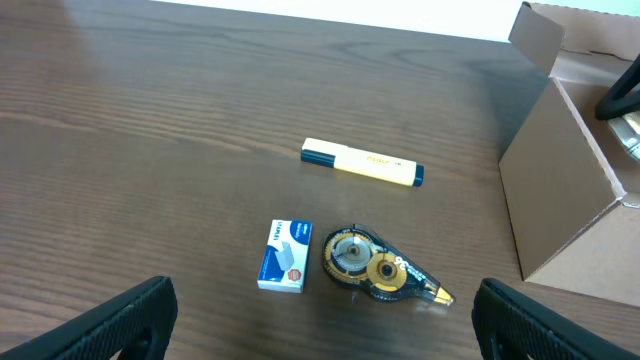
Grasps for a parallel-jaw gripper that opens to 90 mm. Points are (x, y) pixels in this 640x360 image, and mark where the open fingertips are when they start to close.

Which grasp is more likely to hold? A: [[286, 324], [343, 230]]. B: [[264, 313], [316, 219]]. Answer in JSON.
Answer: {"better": "B", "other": "slips"}

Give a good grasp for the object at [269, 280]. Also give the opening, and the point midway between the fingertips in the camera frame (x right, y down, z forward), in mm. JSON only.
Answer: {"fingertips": [[251, 254], [322, 263]], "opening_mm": 53, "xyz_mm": [-26, 58, 241]}

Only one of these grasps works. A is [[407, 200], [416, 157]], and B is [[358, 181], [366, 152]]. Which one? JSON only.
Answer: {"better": "B", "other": "off_balance"}

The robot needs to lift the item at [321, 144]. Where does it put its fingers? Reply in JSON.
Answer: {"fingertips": [[340, 184], [353, 143]]}

